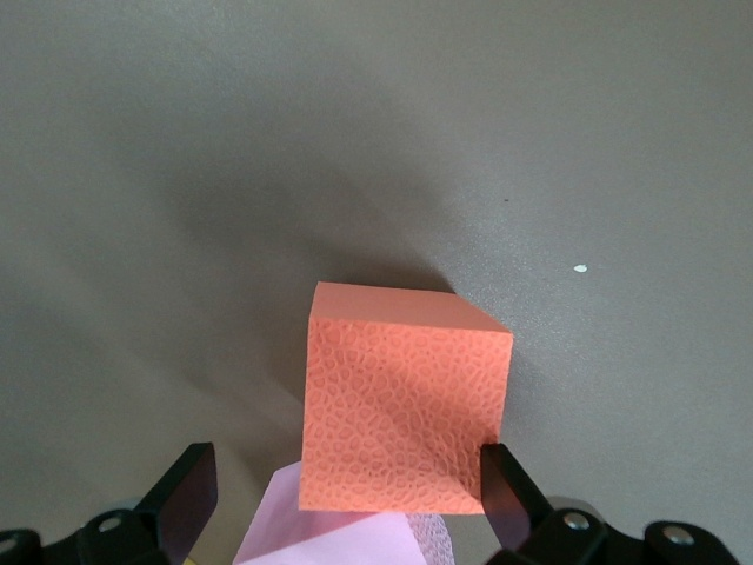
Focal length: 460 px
In the wrist view, how should the gripper be shifted to sit in line with the orange block at pixel (406, 401)?
A: right: 19 mm, up: 28 mm B: right: 19 mm, down: 28 mm
A
What distance lies between the pink block at pixel (335, 545) and the tips of the gripper?
A: 31 mm B: 16 mm
A
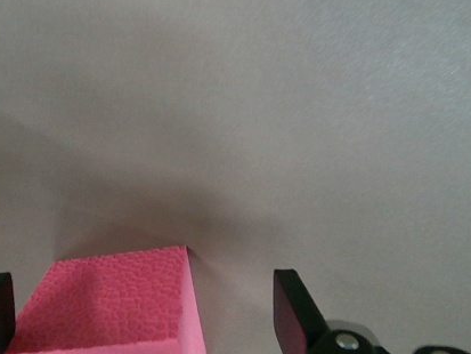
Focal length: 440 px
In the wrist view, how should the gripper be shifted to sit in line with the red block at pixel (108, 335) in mm?
left: 9 mm, down: 4 mm
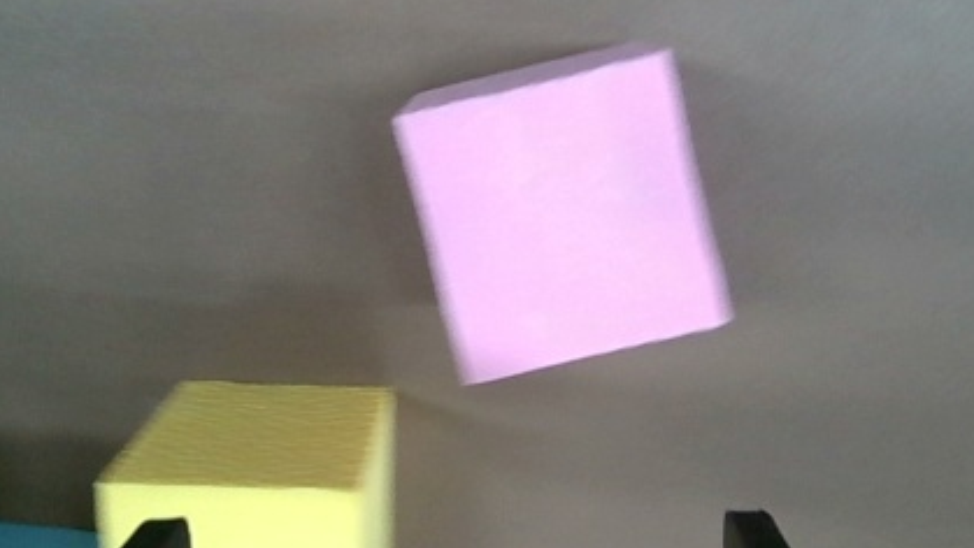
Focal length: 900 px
In the wrist view, how should the gripper be shifted to sit in line with the yellow block at pixel (254, 537)?
A: right: 49 mm, up: 21 mm B: left: 49 mm, up: 21 mm C: left: 49 mm, down: 21 mm D: right: 49 mm, down: 21 mm
C
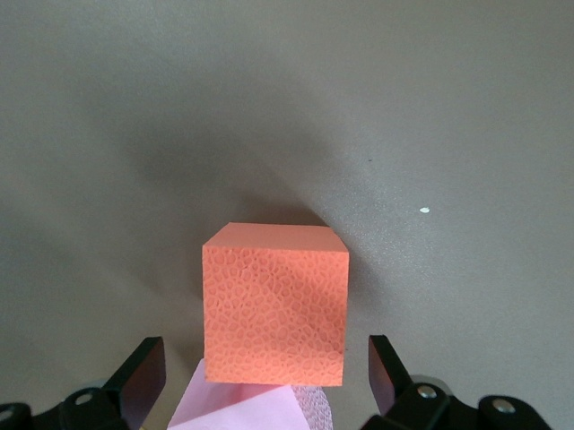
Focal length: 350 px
In the wrist view, how should the gripper be shifted to sit in line with the orange block at pixel (276, 303)?
A: right: 6 mm, up: 28 mm B: right: 6 mm, down: 28 mm
A
